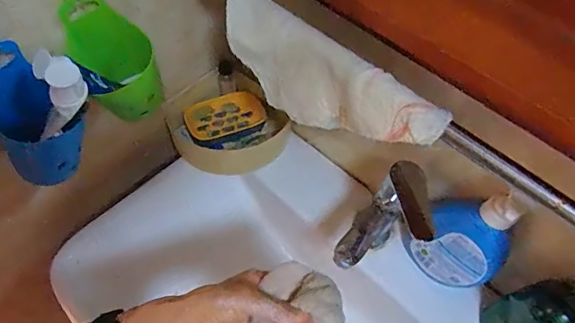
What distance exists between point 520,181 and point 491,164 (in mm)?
26

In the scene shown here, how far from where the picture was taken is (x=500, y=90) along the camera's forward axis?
41.0 cm

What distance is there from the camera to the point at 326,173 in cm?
69.9

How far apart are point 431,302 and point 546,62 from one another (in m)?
0.385

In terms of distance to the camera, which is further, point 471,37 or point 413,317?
point 413,317

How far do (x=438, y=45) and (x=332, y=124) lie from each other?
0.136m

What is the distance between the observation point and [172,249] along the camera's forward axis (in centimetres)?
65.0

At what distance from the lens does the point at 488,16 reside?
1.259 ft

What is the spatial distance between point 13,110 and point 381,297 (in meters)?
0.559

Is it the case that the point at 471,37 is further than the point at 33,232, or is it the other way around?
the point at 33,232

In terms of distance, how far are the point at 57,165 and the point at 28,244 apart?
0.720ft

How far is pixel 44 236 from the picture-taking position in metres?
0.617

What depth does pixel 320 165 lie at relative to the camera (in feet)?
2.301

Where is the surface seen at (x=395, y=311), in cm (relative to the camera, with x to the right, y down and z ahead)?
(15.6, 22.3, 65.1)

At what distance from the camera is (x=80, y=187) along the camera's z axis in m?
0.626

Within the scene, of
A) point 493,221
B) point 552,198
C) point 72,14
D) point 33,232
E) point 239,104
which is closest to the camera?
point 552,198

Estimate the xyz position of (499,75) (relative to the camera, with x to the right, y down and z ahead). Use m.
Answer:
(0.183, -0.075, 0.400)

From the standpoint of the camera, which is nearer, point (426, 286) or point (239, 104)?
point (426, 286)

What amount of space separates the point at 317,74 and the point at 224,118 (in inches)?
11.39

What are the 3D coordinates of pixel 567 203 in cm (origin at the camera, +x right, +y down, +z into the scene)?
(22.0, 3.4, 36.7)

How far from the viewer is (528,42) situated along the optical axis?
376 mm

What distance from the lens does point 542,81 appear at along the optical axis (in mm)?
386

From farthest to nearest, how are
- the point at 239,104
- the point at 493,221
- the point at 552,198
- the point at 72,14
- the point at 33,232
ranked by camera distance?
the point at 239,104, the point at 33,232, the point at 493,221, the point at 72,14, the point at 552,198
